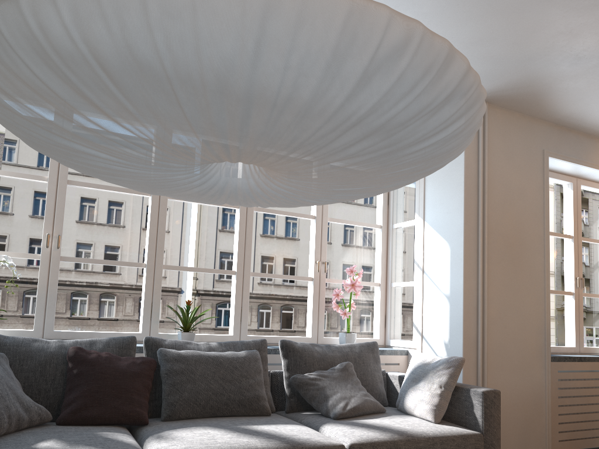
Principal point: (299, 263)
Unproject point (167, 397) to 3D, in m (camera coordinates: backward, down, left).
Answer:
(-2.91, 0.75, 0.74)

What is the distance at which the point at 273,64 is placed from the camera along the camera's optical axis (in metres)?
1.01

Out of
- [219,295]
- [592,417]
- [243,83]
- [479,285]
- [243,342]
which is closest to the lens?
[243,83]

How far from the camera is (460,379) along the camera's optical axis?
3805 millimetres

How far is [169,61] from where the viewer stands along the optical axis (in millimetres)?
1009

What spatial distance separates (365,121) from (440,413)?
2.44 m

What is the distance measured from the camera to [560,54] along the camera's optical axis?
10.9ft

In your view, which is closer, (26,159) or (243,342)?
(243,342)

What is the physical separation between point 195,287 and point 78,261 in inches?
2018

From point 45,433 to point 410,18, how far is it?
2372 millimetres

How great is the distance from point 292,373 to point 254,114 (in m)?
2.56

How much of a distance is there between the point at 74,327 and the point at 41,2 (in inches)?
2300

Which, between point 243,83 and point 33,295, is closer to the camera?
point 243,83

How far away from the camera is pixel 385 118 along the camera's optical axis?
1.20 meters

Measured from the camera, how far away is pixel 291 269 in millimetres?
54052

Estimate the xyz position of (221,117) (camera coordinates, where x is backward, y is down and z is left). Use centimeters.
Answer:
(-116, -33, 17)

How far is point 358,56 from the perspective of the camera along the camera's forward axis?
1.03 m

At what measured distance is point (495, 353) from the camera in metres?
3.95

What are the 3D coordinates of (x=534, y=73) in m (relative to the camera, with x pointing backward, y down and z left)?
(-3.58, -1.32, -1.63)

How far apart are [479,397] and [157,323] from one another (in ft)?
7.34

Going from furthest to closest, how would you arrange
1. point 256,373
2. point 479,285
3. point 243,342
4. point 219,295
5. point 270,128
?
point 219,295 > point 479,285 > point 243,342 > point 256,373 > point 270,128

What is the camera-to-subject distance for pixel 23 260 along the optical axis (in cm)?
5405
